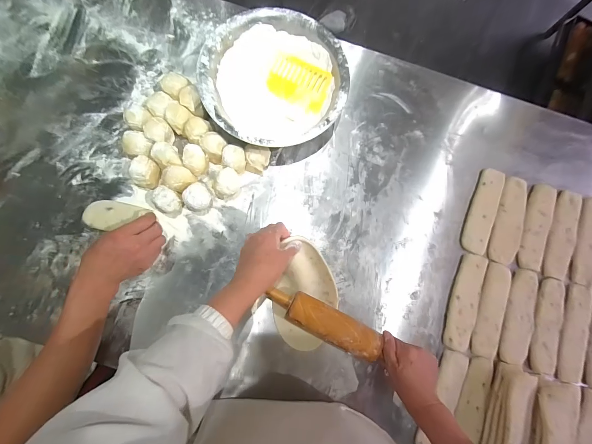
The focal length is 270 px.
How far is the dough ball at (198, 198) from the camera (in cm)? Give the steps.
Endpoints: (181, 196), (212, 196)
Real size ≈ 6.0 cm
Apparent size = 212 − 181 = 31 px
Distance = focal length × real size / apparent size = 270 × 6.0 / 31 = 52.3 cm
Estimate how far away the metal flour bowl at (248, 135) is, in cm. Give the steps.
Endpoints: (196, 78), (350, 78)
Real size ≈ 31.4 cm
Apparent size = 350 − 196 = 154 px
Distance = focal length × real size / apparent size = 270 × 31.4 / 154 = 55.1 cm
